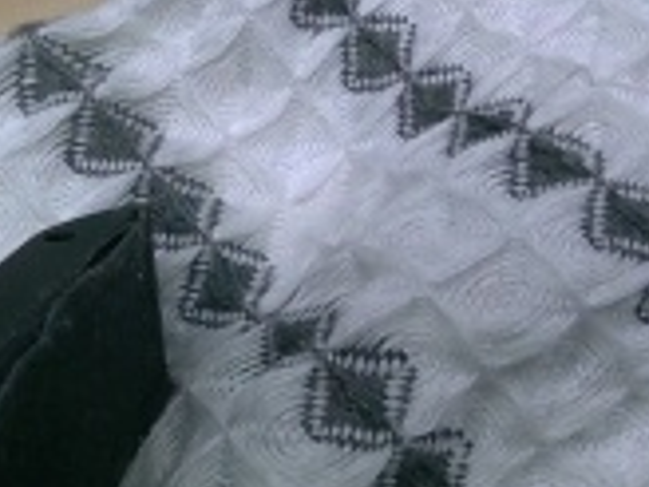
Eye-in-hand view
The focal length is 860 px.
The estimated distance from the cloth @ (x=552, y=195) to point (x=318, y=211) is 0.027 metres.
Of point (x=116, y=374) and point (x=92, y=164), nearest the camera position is point (x=116, y=374).
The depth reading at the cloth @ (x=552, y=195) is 0.094 metres.
